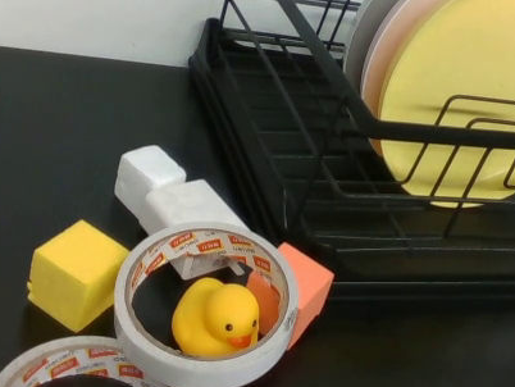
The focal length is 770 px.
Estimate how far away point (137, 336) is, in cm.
36.6
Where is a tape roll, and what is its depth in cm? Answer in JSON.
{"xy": [194, 374], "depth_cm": 36.1}
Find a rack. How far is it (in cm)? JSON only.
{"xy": [317, 109], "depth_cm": 66.8}
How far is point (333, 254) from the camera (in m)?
0.47
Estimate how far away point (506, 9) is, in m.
0.58
